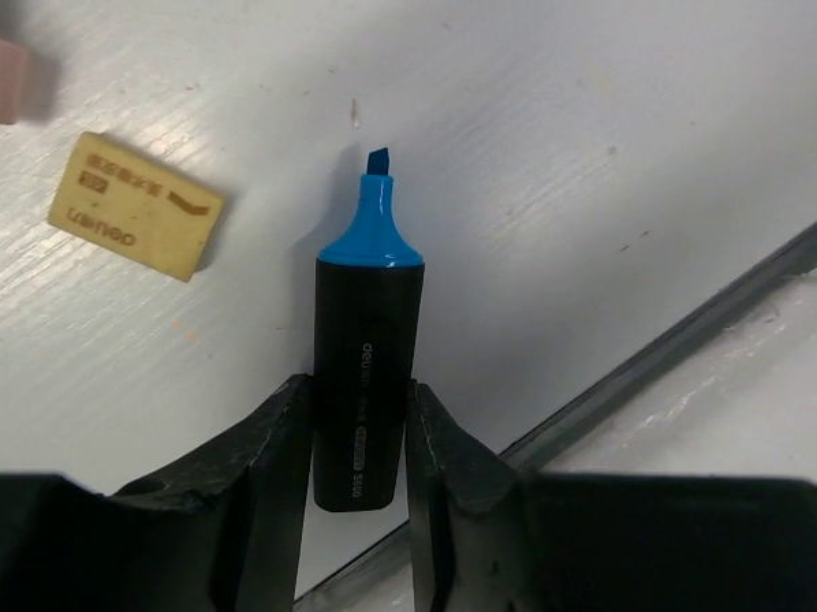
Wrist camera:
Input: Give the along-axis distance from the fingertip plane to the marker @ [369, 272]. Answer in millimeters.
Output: about 10 millimeters
